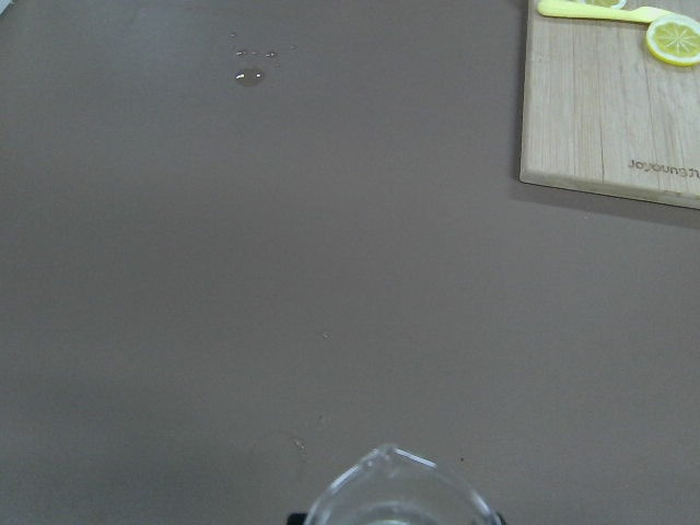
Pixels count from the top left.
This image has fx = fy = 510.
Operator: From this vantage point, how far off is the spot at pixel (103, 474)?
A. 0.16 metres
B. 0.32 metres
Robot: B. 0.32 metres
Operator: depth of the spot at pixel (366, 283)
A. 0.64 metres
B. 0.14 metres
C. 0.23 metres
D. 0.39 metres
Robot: D. 0.39 metres
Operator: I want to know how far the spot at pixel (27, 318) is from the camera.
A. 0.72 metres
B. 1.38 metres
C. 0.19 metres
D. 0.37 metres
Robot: D. 0.37 metres
